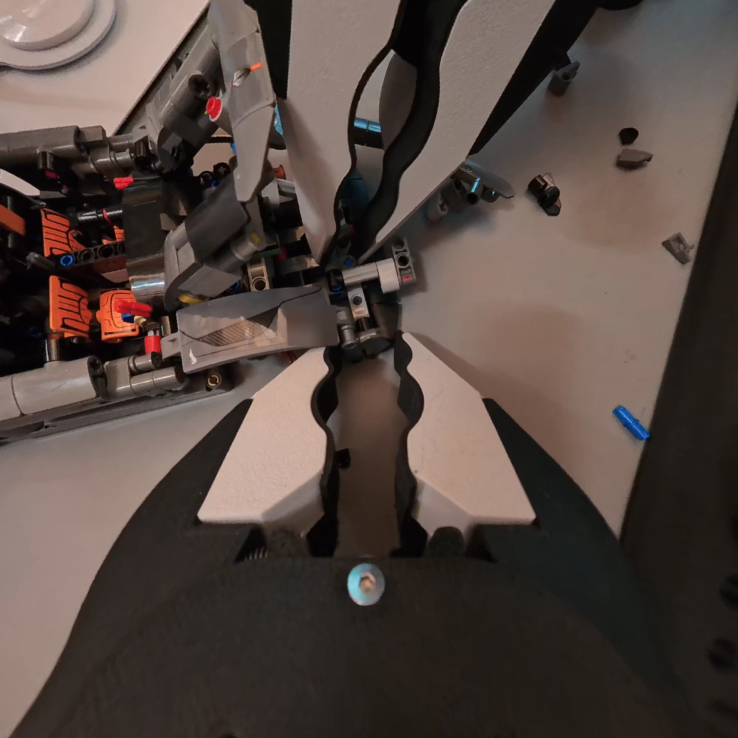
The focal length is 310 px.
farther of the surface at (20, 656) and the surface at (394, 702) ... the surface at (20, 656)
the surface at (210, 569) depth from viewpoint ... 5.4 cm
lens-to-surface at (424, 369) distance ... 10.6 cm
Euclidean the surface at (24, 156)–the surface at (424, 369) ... 18.2 cm
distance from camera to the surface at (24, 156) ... 12.5 cm
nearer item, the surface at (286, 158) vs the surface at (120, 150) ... the surface at (120, 150)
